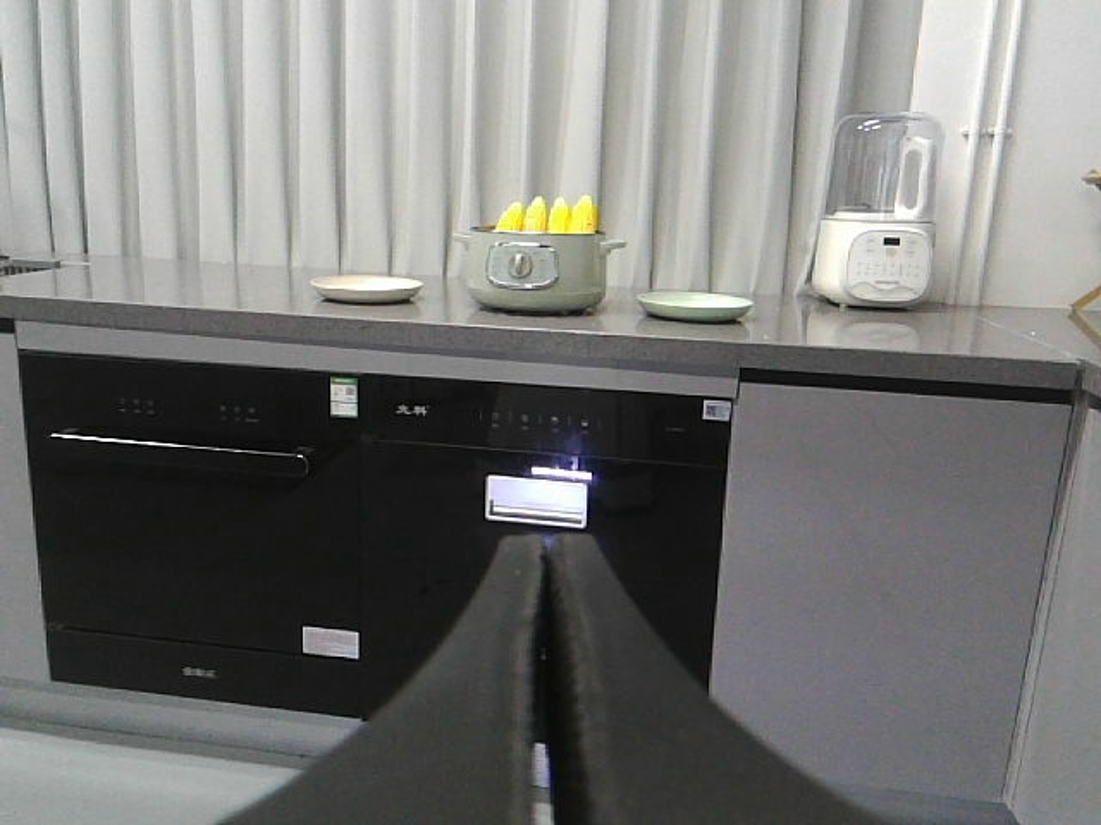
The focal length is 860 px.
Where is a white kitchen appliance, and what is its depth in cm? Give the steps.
Location: (873, 258)
Edge pixels: (870, 304), (884, 114)
Size in pixels = √((884 − 870)² + (304 − 114)²) = 191 px
Physical size ≈ 35.4 cm
Depth = focal length × physical size / size in pixels = 860 × 35.4 / 191 = 159.4 cm
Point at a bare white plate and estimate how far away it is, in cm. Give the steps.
Location: (338, 287)
Edge pixels: (317, 289), (418, 289)
Size in pixels = 418 − 317 = 101 px
Physical size ≈ 17.0 cm
Depth = focal length × physical size / size in pixels = 860 × 17.0 / 101 = 144.8 cm
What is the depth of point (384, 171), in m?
1.917
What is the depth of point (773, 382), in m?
1.256
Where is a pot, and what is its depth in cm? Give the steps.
Location: (518, 270)
Edge pixels: (465, 267), (604, 274)
Size in pixels = √((604 − 465)² + (274 − 267)²) = 139 px
Physical size ≈ 23.3 cm
Depth = focal length × physical size / size in pixels = 860 × 23.3 / 139 = 144.2 cm
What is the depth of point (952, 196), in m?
1.736
